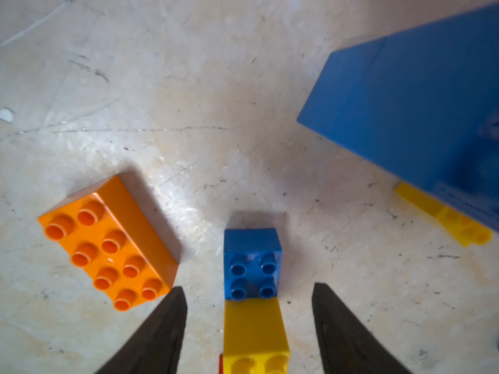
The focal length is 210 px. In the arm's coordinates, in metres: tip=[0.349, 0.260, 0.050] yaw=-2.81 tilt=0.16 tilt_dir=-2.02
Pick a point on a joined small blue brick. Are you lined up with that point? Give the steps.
Joined small blue brick: at (252, 262)
Going straight down, the gripper lands at: (244, 271)
Gap right in the image ≈ 0.004 m
Gap up in the image ≈ 0.004 m
Image right, in the arm's axes = (cos(yaw), sin(yaw)) = (cos(-2.81), sin(-2.81)) = (-0.946, -0.326)
Image up, in the arm's axes = (-sin(yaw), cos(yaw)) = (0.326, -0.946)
Move = gap right · image right + gap up · image up = 0.004 · (-0.946, -0.326) + 0.004 · (0.326, -0.946) = (-0.002, -0.005) m
New position = tip + move = (0.349, 0.260) + (-0.002, -0.005) = (0.347, 0.255) m
Length of the move = √((-0.002)² + (-0.005)²) = 0.005 m
Lined up (within 0.02 m)? 0.005 < 0.02, so yes
